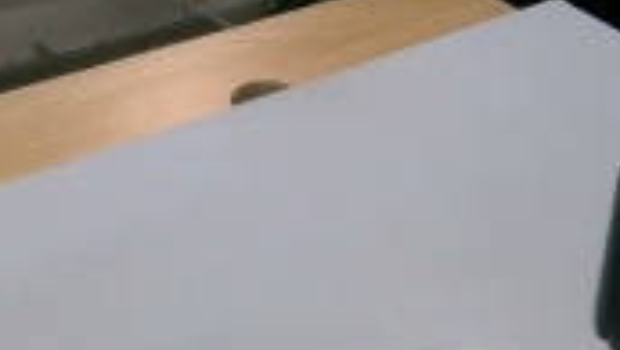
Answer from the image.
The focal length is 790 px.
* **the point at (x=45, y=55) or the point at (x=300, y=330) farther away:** the point at (x=45, y=55)
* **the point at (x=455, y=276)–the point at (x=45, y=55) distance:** 1350 mm
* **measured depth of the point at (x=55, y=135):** 429 mm
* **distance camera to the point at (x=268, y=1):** 1830 mm
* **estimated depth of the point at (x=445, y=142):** 447 mm
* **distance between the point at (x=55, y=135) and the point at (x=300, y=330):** 192 mm
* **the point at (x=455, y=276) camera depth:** 369 mm
